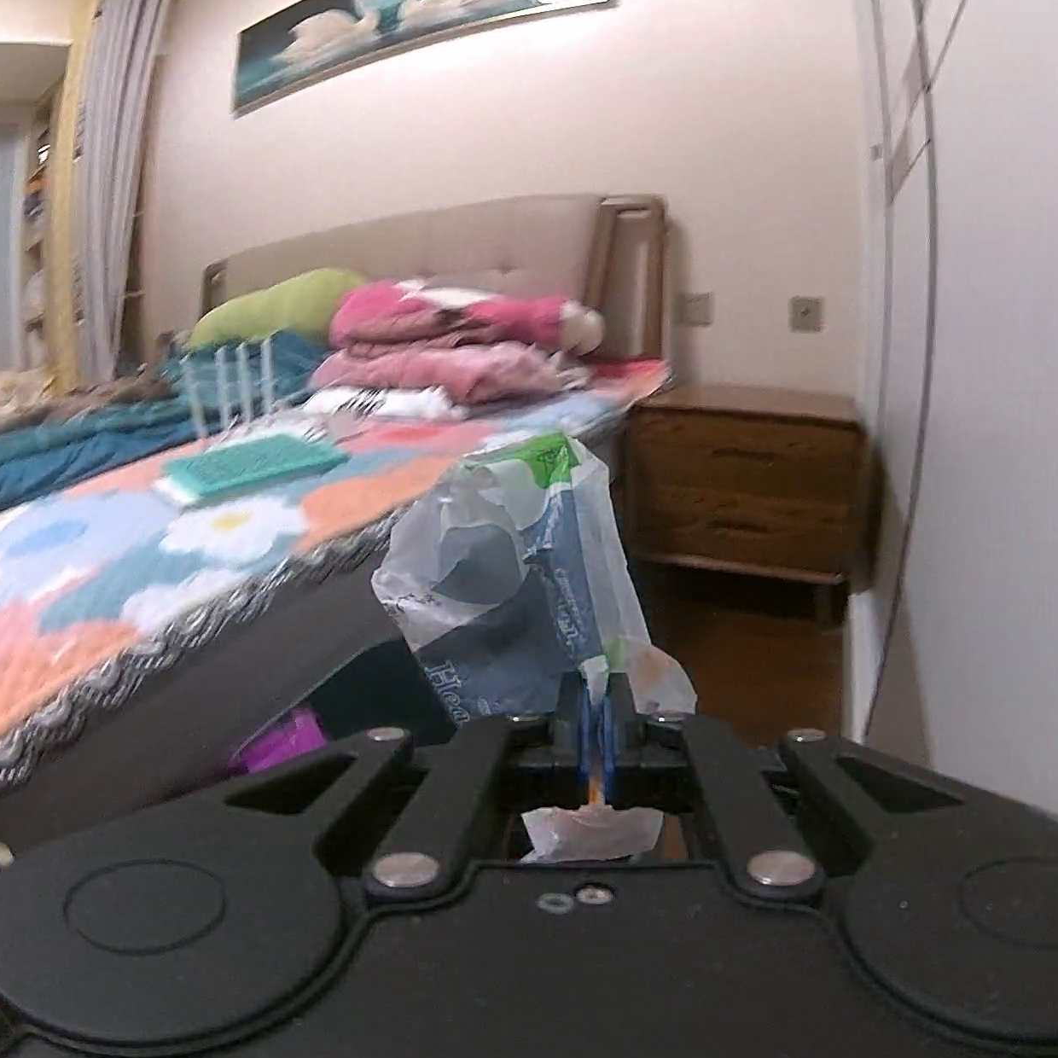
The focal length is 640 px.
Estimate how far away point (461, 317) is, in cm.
107.5
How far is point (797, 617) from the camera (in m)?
1.338
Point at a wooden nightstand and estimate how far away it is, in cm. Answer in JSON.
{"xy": [735, 479], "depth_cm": 124.3}
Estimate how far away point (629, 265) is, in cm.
145.8
